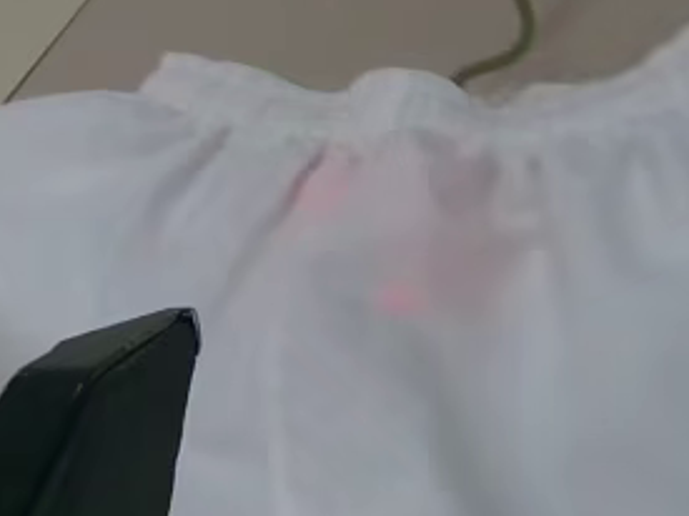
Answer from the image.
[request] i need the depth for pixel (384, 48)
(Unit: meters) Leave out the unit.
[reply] 0.390
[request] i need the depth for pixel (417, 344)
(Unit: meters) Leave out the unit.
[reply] 0.281
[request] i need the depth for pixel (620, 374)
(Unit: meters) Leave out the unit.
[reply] 0.259
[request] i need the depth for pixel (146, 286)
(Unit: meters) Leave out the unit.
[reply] 0.326
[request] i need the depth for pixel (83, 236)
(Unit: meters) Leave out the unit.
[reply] 0.354
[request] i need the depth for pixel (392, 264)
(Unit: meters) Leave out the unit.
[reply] 0.304
